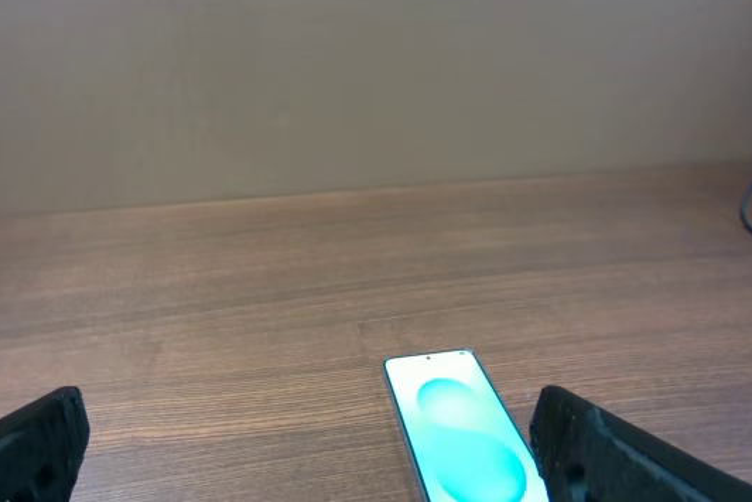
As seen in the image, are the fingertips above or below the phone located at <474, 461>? Above
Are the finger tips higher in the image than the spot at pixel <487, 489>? Yes
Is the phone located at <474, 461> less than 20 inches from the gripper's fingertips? Yes
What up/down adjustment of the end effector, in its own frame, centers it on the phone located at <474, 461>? 6.3 inches down
